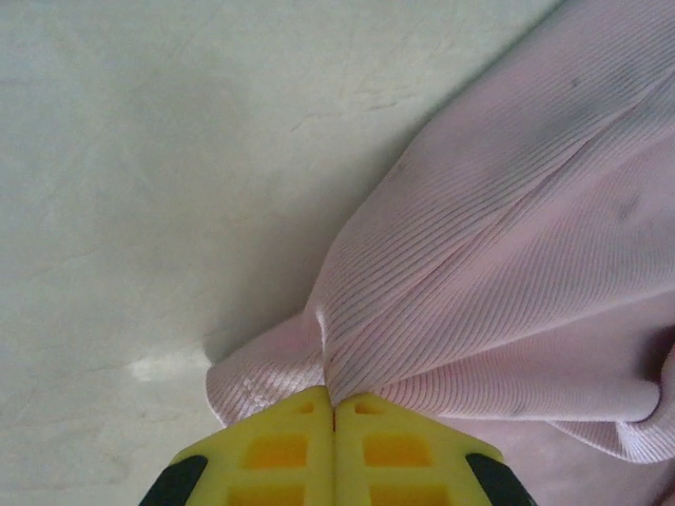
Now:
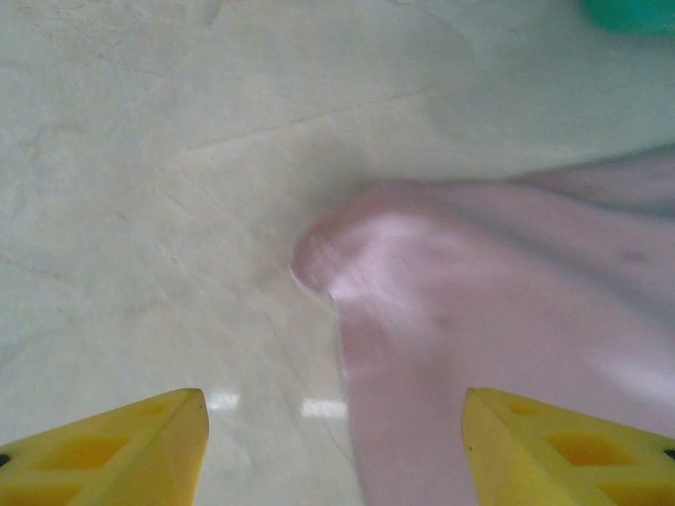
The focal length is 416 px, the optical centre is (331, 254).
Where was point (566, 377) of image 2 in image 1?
[80, 299]
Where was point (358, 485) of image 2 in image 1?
out of view
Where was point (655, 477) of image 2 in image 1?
on the gripper
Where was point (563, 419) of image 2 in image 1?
on the gripper
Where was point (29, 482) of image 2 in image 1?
on the gripper
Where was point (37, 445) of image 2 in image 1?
on the gripper
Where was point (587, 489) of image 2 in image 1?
on the gripper
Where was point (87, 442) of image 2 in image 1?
on the gripper
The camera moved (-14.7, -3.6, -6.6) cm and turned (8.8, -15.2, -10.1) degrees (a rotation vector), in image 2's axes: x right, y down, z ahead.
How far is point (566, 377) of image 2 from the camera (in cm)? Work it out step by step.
In image 1: (80, 299)
Lens distortion: small
With the camera's turn undone = (80, 299) rotated by (-8.8, 15.2, 10.1) degrees = (200, 324)
Disparity in x = 200 - 566 = -366 px
Pixels from centre = 200 - 331 = -131 px
Depth = (focal length * move right - pixels from centre * move ahead) / disparity = (416 * (-14.7) - (-131) * (-6.6)) / (-366) = (-6115.2 - 864.6) / (-366) = -6979.8 / (-366) = 19.1 cm
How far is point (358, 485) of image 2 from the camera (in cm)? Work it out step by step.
In image 1: out of view, so can't triangulate
Depth ~ 19.8 cm
